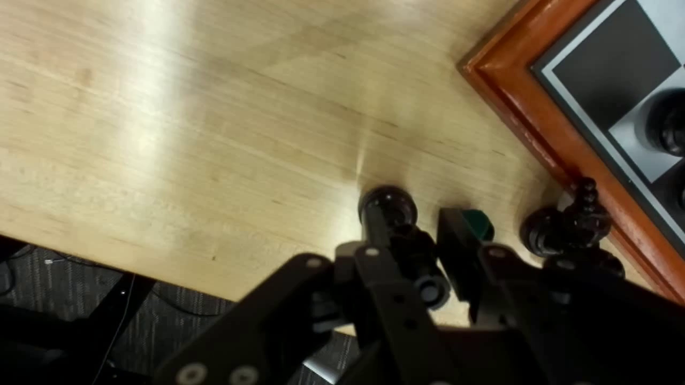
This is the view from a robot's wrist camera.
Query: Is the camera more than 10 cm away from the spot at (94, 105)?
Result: Yes.
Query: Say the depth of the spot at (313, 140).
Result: 19.8 cm.
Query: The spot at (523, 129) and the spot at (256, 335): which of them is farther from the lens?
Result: The spot at (523, 129).
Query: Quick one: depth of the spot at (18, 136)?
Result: 19.2 cm.
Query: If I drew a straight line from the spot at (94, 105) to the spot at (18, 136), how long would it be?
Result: 4.2 cm.
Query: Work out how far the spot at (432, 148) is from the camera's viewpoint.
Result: 20.2 cm.
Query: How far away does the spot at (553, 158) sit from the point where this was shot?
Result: 19.3 cm.
